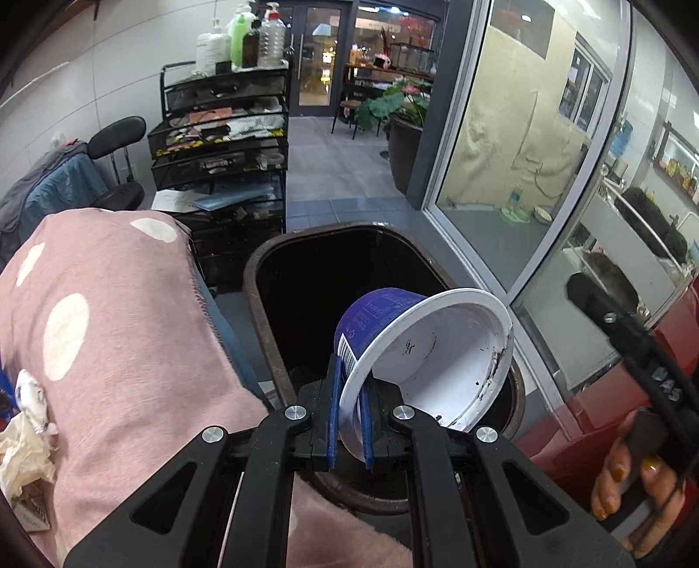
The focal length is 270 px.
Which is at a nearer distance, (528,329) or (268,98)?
(268,98)

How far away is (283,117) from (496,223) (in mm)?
1556

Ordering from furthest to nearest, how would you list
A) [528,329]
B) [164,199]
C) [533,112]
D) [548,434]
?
1. [533,112]
2. [528,329]
3. [548,434]
4. [164,199]

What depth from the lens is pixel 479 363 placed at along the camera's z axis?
0.403 ft

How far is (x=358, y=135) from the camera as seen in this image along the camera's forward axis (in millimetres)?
2971

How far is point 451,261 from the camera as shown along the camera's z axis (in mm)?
1337

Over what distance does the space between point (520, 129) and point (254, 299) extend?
1867 mm

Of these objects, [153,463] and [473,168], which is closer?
[153,463]

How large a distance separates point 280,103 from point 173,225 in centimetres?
48.3

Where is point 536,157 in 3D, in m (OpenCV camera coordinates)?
(1.355, -0.990, 1.423)

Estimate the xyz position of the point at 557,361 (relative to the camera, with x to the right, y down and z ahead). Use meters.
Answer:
(0.897, 0.297, 0.883)

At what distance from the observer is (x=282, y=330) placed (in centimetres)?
38.7

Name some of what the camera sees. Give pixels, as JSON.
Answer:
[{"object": "brown trash bin", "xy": [262, 297]}]

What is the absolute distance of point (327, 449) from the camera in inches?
2.56

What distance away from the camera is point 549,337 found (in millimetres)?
917

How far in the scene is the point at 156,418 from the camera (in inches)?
4.27

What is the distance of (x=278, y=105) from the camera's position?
56.7cm

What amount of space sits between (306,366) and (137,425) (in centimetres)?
42.2
